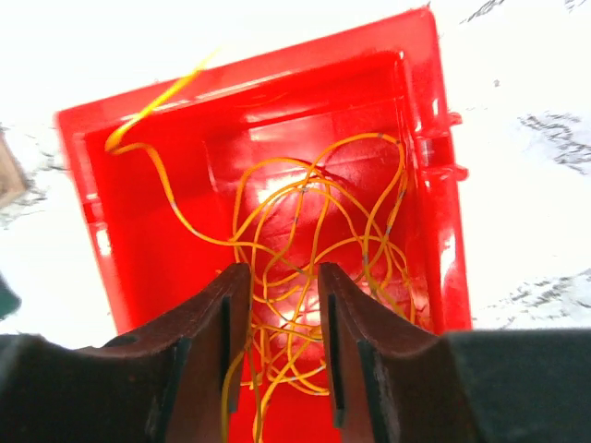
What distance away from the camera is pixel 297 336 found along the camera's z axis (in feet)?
0.650

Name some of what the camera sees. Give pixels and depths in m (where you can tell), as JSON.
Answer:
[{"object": "yellow cables", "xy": [315, 241]}, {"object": "red bin", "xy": [83, 166], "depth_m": 0.118}]

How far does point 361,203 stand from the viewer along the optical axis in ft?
0.576

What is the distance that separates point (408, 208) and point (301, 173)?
0.054m

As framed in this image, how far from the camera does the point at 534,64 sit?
0.148 metres

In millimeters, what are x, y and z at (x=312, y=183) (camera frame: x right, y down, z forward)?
(7, -20, 179)

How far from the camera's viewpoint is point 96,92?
0.200m

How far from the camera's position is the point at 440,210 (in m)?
0.095

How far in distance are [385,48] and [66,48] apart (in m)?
0.194

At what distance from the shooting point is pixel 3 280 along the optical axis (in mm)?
249

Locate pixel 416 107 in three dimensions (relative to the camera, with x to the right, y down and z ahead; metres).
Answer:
(0.030, -0.029, 0.090)

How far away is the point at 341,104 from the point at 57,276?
211mm

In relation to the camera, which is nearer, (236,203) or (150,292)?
(150,292)

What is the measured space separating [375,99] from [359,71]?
0.221ft

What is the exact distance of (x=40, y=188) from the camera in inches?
8.83

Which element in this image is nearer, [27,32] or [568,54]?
[568,54]

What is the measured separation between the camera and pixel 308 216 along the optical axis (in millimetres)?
183

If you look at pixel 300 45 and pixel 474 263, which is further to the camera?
pixel 474 263
